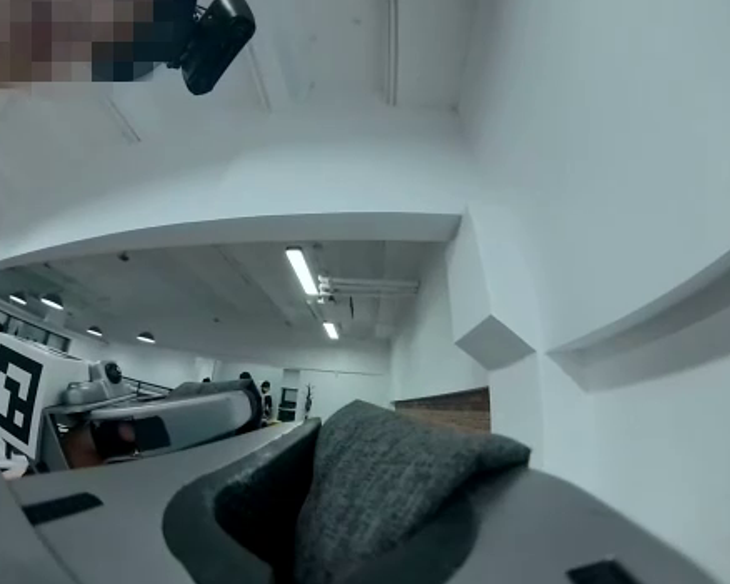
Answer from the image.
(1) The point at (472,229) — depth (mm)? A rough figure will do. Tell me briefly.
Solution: It's 1078 mm away.
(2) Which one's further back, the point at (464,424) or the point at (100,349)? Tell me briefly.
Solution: The point at (100,349).
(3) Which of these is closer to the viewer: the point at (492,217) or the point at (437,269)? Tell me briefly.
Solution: It looks like the point at (492,217) is nearer.
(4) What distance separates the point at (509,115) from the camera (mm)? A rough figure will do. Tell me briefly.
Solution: 970 mm from the camera.
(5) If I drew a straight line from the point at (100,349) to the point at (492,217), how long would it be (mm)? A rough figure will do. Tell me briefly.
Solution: It's about 9779 mm.
